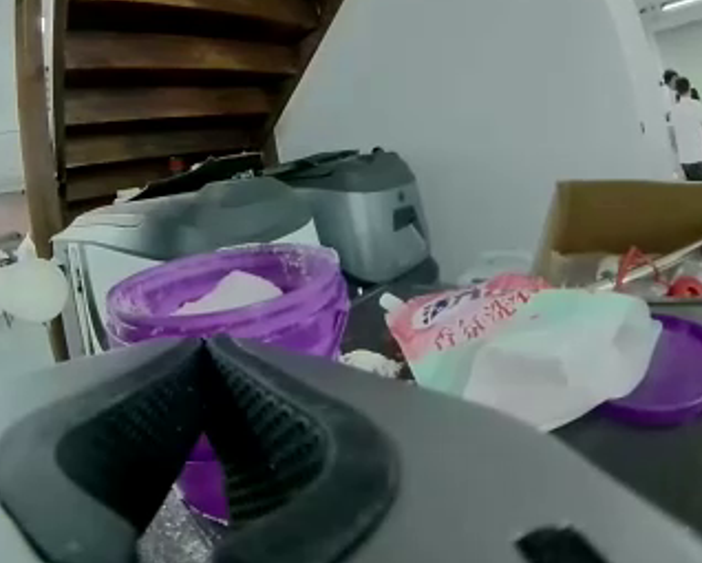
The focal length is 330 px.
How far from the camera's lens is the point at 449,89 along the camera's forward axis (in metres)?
1.19

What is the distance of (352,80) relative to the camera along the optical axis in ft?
4.54

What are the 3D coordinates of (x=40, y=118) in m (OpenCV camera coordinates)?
(-1.343, -0.666, 0.909)

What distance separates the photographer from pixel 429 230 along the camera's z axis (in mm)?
1475

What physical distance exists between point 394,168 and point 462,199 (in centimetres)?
34.2

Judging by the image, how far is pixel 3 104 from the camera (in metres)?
1.85

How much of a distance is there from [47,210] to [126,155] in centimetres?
48.2

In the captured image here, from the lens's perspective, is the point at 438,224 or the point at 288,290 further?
the point at 438,224

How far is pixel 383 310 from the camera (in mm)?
530

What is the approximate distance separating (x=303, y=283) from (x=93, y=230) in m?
0.51

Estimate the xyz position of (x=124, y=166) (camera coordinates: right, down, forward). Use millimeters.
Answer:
(-1178, -569, 1409)

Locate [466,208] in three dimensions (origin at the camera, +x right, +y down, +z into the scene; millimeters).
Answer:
(462, -263, 1358)

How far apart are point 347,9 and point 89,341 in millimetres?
1621

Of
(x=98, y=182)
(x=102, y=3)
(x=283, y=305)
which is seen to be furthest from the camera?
(x=98, y=182)

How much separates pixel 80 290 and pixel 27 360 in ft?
7.55

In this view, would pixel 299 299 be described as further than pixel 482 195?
No

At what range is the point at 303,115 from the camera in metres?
1.61

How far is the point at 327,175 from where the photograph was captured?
108.5cm

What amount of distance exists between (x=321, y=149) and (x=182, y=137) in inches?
29.93

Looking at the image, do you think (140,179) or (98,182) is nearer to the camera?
(98,182)

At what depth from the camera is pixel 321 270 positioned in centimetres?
24.8

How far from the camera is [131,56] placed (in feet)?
2.74

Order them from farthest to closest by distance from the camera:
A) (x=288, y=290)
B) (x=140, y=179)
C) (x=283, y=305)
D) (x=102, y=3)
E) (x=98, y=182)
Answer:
1. (x=140, y=179)
2. (x=98, y=182)
3. (x=102, y=3)
4. (x=288, y=290)
5. (x=283, y=305)
